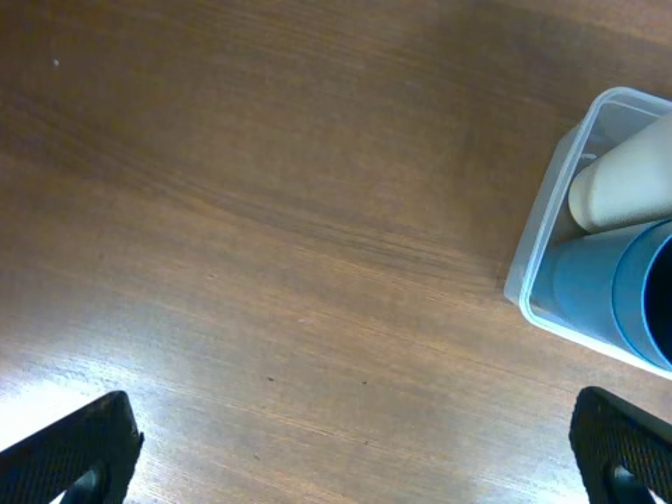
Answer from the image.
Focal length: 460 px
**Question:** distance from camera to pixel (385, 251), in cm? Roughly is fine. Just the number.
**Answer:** 43

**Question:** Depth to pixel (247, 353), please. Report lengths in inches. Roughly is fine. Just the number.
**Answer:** 18

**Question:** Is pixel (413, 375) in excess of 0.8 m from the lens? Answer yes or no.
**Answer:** no

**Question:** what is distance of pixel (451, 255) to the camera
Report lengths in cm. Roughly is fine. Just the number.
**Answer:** 43

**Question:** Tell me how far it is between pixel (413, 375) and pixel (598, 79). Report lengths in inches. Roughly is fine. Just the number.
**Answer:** 13

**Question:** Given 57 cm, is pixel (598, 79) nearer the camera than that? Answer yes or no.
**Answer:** yes

